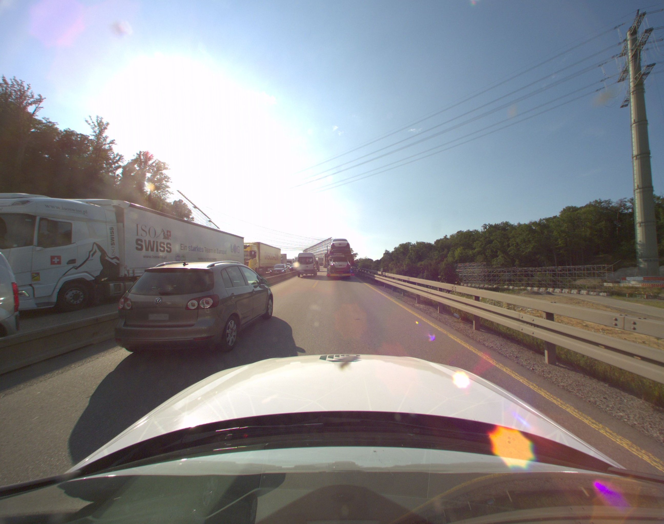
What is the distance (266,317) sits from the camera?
655 centimetres

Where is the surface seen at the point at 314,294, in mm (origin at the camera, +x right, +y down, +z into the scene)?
(-1085, 1635, 12074)

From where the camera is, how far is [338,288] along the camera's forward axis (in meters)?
15.3

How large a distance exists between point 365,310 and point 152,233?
10.6m

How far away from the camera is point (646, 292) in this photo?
247 ft

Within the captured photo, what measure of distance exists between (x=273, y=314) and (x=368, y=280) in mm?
15639

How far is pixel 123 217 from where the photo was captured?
9.96m

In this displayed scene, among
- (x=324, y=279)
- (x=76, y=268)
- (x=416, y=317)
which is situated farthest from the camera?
(x=324, y=279)

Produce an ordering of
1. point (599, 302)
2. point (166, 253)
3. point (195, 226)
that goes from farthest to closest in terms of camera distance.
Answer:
1. point (599, 302)
2. point (195, 226)
3. point (166, 253)

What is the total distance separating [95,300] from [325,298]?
828cm

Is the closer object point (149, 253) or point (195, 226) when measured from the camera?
point (149, 253)

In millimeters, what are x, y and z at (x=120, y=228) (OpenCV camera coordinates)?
(-8620, -1254, 9888)

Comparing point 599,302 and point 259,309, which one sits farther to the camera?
point 599,302

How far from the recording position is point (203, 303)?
12.3ft

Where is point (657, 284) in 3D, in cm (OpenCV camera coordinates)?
(9772, 706, 7555)

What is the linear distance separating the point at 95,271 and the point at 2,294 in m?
5.91

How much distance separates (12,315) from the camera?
13.5 feet

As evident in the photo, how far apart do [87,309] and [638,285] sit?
126152 mm

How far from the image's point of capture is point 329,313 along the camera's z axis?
7645mm

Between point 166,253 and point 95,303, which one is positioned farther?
point 166,253

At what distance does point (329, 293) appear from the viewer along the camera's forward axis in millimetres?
12549

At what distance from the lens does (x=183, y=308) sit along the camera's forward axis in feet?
11.7

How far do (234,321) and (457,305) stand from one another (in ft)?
16.7
